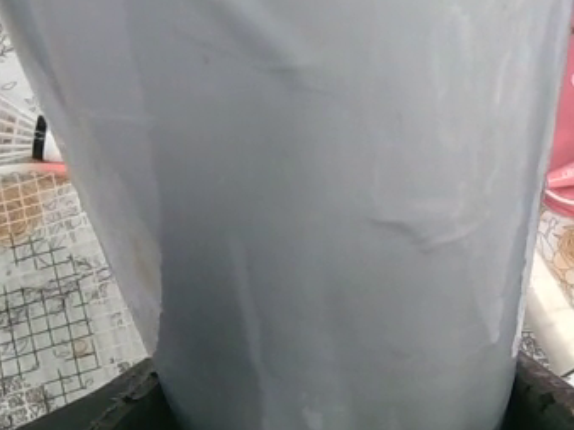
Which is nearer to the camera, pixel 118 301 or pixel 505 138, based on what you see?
pixel 505 138

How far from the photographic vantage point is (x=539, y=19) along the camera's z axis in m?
0.07

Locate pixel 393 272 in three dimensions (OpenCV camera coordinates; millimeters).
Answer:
(12, 7, 75)

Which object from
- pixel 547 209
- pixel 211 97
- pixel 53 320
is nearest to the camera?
pixel 211 97

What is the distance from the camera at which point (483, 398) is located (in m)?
0.10

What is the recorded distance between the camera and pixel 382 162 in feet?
0.22

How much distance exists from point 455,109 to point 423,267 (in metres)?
0.02

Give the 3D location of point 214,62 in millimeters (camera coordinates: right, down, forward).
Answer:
(-6, -13, 61)

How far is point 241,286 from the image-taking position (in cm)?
7.7

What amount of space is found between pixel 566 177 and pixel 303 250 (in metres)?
0.38

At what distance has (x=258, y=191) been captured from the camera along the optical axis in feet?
0.22

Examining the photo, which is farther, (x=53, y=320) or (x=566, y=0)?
(x=53, y=320)

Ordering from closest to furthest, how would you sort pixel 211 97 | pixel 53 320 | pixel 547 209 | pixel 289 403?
pixel 211 97
pixel 289 403
pixel 53 320
pixel 547 209

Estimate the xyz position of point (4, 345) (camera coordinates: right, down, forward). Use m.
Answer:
(-0.155, 0.072, 0.374)

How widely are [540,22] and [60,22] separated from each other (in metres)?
0.05

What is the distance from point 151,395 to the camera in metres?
0.11

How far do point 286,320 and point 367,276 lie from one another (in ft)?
0.04

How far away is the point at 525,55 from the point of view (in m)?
0.07

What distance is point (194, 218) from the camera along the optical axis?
0.07 meters

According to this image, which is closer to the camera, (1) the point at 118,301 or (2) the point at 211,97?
(2) the point at 211,97

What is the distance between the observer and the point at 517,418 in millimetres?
116
